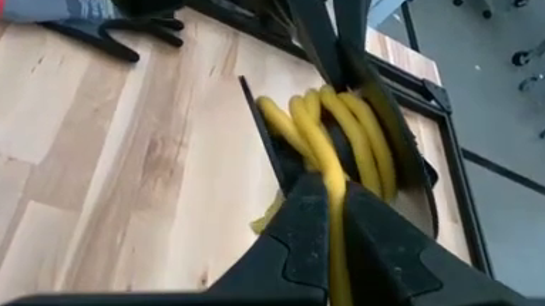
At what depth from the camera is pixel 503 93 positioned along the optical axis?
2.890m

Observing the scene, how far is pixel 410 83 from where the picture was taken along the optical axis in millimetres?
820

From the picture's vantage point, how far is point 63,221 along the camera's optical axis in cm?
42.1

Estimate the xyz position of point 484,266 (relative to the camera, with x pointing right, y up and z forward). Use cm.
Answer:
(30.3, -16.2, 65.7)

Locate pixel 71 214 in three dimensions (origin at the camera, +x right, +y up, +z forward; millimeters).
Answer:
(-181, -55, 428)

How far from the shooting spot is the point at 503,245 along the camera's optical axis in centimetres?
205.1

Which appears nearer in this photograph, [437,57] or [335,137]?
[335,137]

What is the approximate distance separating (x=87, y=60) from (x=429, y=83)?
60.1 centimetres

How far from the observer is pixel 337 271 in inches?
3.59

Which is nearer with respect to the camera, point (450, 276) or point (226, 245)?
point (450, 276)

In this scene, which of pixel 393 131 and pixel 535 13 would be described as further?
pixel 535 13

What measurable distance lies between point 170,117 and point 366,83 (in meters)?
0.423

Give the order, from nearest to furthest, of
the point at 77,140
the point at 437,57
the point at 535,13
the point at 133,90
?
the point at 77,140 < the point at 133,90 < the point at 437,57 < the point at 535,13

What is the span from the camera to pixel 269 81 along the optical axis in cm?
65.3

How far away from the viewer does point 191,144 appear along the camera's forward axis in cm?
53.2

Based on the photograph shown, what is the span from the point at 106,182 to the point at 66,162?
0.041 meters

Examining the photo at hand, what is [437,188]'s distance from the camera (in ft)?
2.384

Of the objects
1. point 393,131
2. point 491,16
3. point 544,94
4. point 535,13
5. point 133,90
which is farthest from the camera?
point 535,13

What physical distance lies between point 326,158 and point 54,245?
0.364 metres

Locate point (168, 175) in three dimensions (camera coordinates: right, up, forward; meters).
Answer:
(-0.110, -0.023, 0.498)

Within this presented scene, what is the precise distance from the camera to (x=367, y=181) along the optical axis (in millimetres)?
129

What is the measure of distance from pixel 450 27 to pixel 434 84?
244.9 centimetres

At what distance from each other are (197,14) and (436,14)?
8.987 ft
